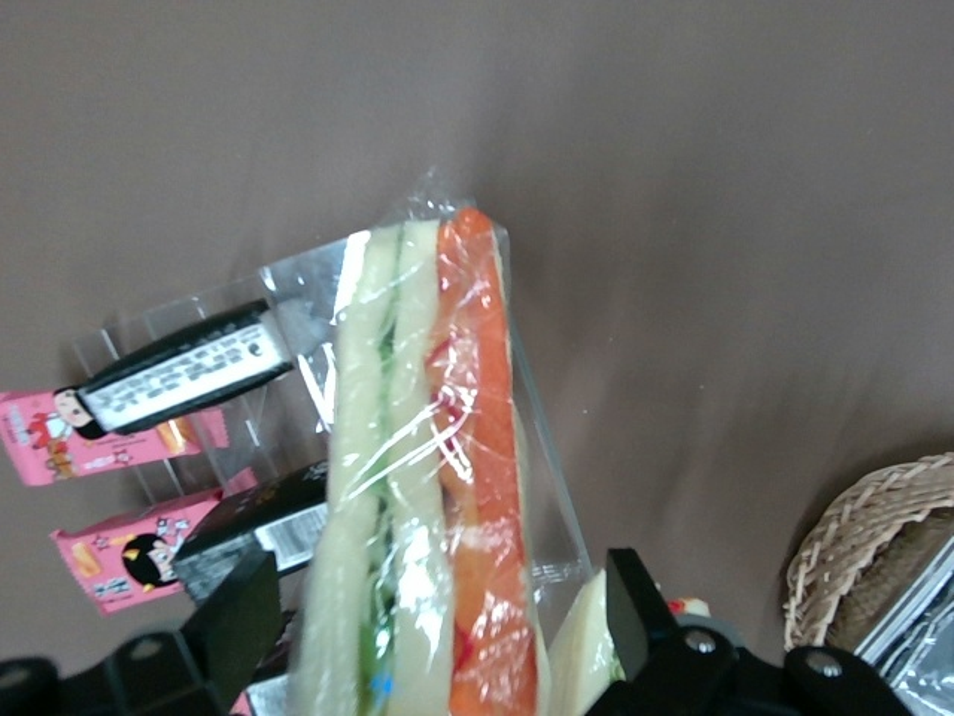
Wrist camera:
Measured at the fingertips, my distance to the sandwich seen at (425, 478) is 1.1 inches.
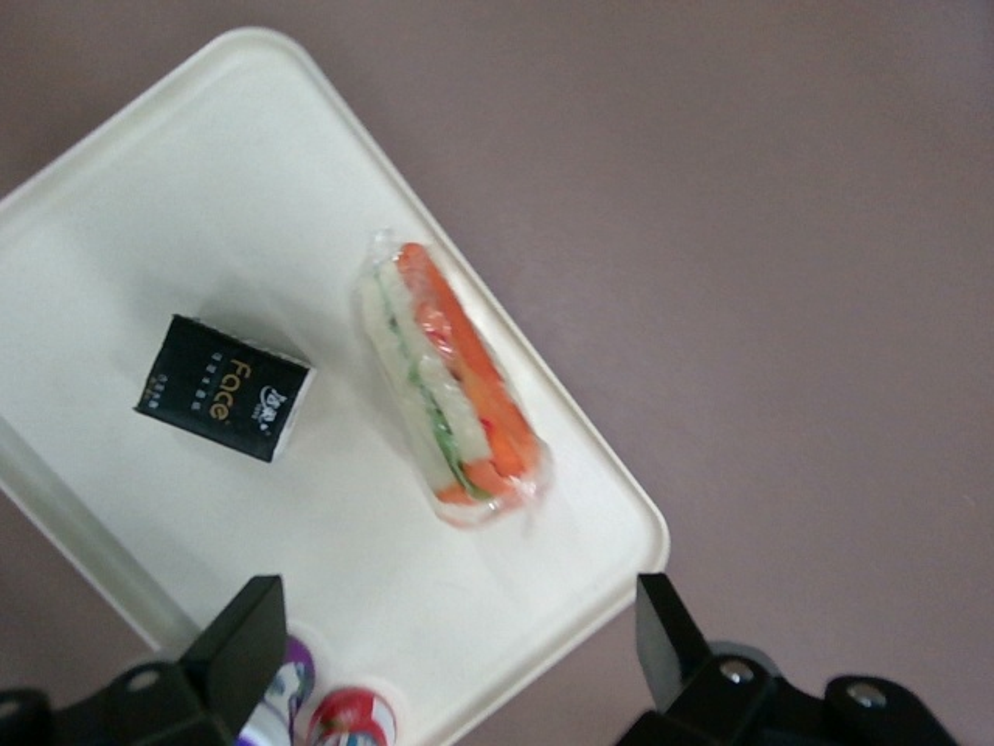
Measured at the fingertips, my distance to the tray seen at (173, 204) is 10.8 inches.
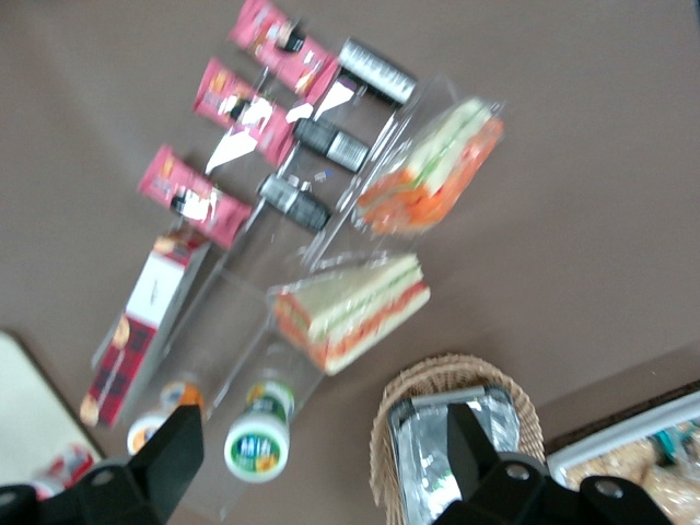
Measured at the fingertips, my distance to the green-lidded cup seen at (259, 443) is 9.4 inches.
